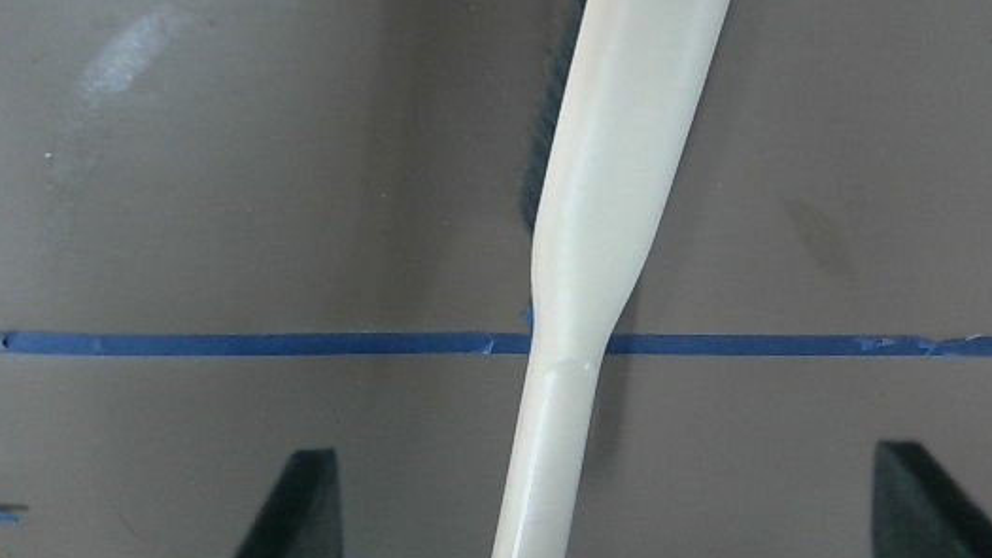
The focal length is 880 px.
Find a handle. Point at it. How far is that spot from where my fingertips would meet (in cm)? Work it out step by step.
Where the fingertips would meet: at (600, 469), depth ≈ 16.0 cm
Handle: at (558, 388), depth ≈ 28.2 cm
Forward = object depth - fingertip depth = 28.2 - 16.0 = 12.2 cm
Right of the fingertips ≈ -0.4 cm
Down from the fingertips ≈ 1.8 cm
Total distance = sqrt(forward^2 + right^2 + down^2) = sqrt(12.2^2 + (-0.4)^2 + 1.8^2) = 12.3 cm
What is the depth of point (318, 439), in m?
0.36
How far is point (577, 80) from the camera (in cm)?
25.0
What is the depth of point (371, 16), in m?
0.29
